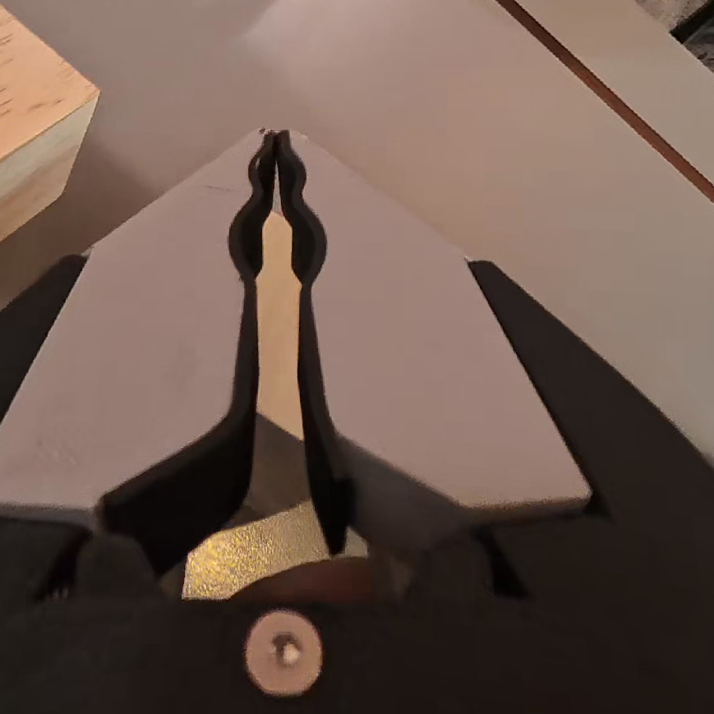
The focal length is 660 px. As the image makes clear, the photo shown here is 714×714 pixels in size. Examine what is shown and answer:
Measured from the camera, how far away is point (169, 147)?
0.712 ft

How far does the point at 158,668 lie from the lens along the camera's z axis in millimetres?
54

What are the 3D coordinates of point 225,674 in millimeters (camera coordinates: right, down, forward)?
(-10, 22, 55)

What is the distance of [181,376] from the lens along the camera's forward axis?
3.07 inches

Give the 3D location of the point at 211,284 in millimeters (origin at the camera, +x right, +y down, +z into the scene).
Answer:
(-21, -11, 90)

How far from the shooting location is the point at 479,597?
0.213ft

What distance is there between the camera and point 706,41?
2.013 metres

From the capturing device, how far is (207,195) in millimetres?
104

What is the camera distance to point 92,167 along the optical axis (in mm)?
198

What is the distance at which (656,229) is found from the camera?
1.224ft

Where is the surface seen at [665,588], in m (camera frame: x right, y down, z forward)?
(0.026, 0.018, 0.068)

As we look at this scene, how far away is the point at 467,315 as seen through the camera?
9.0cm
